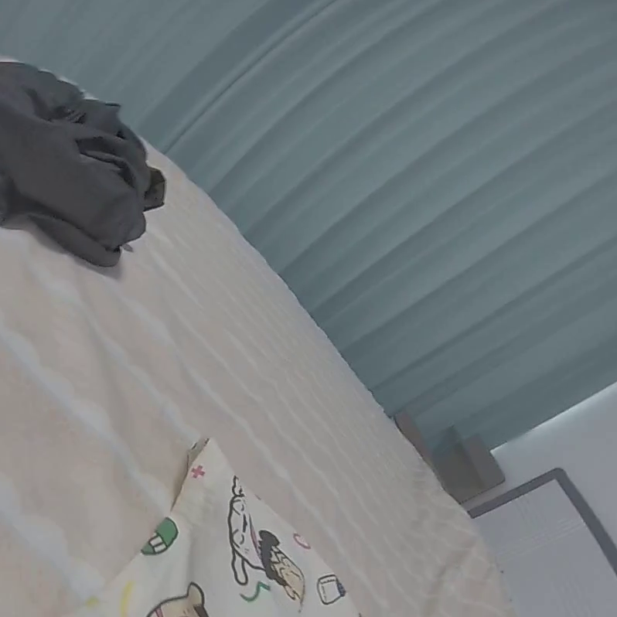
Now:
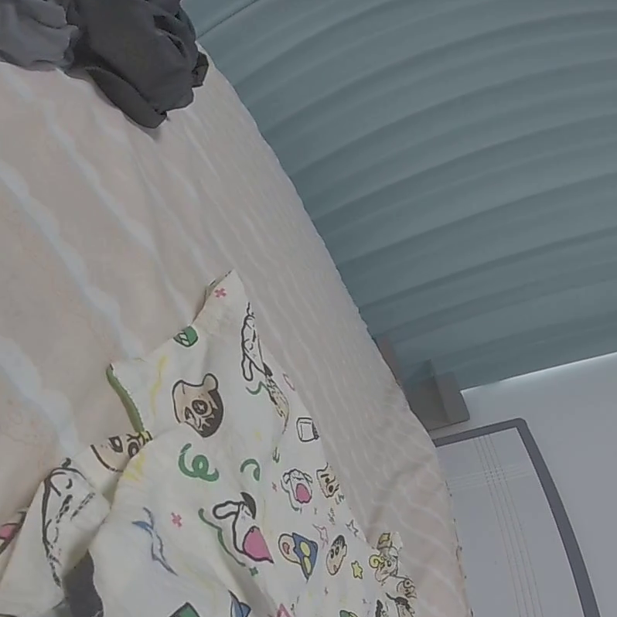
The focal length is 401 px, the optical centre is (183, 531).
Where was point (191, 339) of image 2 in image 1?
[168, 539]
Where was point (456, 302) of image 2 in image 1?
[468, 362]
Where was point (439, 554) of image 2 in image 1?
out of view
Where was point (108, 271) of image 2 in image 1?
[48, 485]
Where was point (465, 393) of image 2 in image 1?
[495, 452]
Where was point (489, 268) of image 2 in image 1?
[494, 320]
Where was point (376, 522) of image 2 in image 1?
out of view
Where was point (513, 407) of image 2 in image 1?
[548, 457]
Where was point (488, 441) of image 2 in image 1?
[529, 499]
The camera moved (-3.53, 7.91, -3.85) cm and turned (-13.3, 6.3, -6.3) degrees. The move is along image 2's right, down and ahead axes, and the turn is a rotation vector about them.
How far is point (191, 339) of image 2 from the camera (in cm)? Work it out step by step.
Match in image 1: (168, 539)
Lens distortion: too large to triangulate
Depth by eye ≈ 25.2 cm
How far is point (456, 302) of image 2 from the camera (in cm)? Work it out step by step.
Match in image 1: (468, 362)
Lens distortion: too large to triangulate
Depth by eye ≈ 125.6 cm
